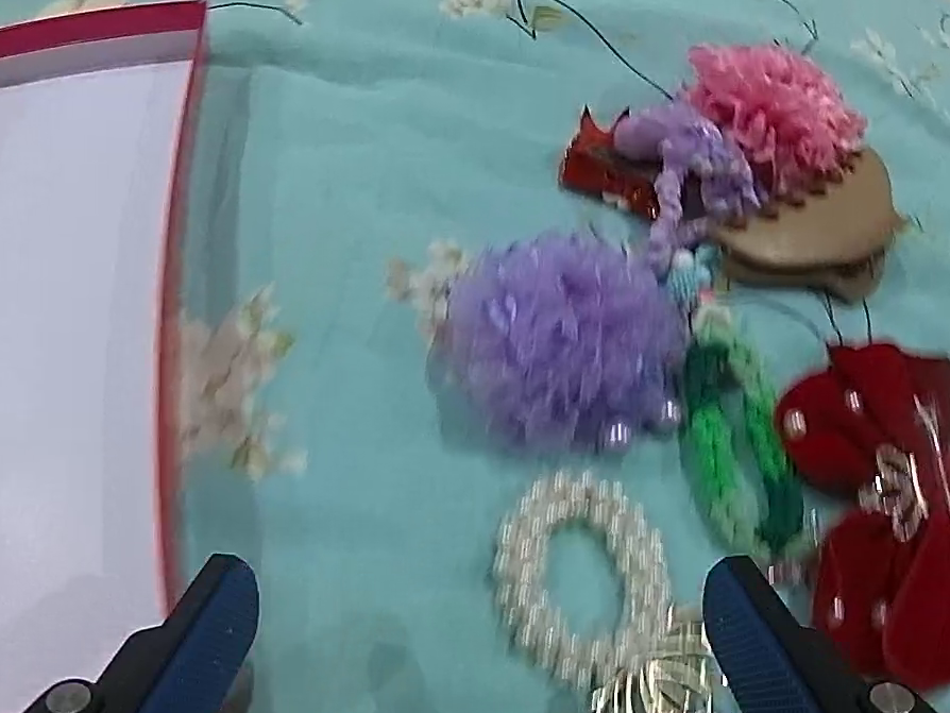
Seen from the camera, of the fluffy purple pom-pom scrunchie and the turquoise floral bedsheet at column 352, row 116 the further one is the turquoise floral bedsheet.
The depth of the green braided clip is 8.1 in.
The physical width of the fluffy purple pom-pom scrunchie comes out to 3.3 in.
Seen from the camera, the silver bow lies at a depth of 6.6 in.
